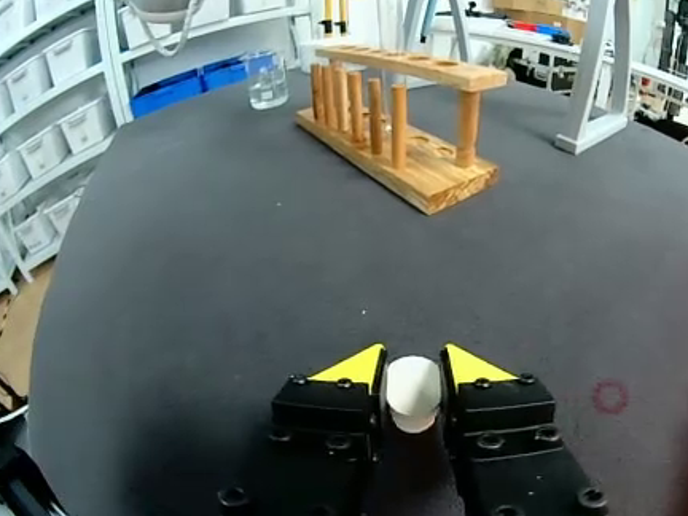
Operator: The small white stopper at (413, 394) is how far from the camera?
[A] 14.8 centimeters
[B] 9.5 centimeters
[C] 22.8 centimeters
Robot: B
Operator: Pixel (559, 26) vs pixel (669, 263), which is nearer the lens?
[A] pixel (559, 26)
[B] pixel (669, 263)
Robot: B
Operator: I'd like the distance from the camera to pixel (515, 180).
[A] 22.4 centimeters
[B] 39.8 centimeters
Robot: A
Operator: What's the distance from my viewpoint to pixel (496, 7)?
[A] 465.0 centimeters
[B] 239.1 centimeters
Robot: B
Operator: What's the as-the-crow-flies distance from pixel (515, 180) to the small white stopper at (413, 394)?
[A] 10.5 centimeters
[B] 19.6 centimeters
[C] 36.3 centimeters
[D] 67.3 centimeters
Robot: B
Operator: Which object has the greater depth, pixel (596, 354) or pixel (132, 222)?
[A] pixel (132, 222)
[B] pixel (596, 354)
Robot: A
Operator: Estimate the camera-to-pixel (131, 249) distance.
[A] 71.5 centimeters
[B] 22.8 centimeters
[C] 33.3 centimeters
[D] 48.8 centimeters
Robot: B
